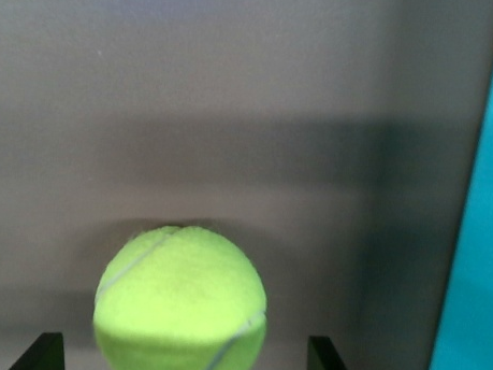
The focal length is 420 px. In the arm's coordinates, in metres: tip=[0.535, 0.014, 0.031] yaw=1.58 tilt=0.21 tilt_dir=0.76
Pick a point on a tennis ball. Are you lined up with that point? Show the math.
Tennis ball: pixel (182, 313)
Going straight down, the gripper lands at: (188, 344)
Offset right in the picture ≈ -0.003 m
Offset up in the picture ≈ 0.020 m
Picture right, in the arm's axes = (cos(yaw), sin(yaw)) = (cos(1.58), sin(1.58)) = (-0.009, 1.000)
Picture up, in the arm's axes = (-sin(yaw), cos(yaw)) = (-1.000, -0.009)
Move = offset right · picture right + offset up · picture up = -0.003 · (-0.009, 1.000) + 0.020 · (-1.000, -0.009) = (-0.020, -0.003) m
New position = tip + move = (0.535, 0.014) + (-0.020, -0.003) = (0.515, 0.011) m
Distance to move = √((-0.020)² + (-0.003)²) = 0.02022 m
Lined up (within 0.02 m)? 0.02022 ≥ 0.02, so no
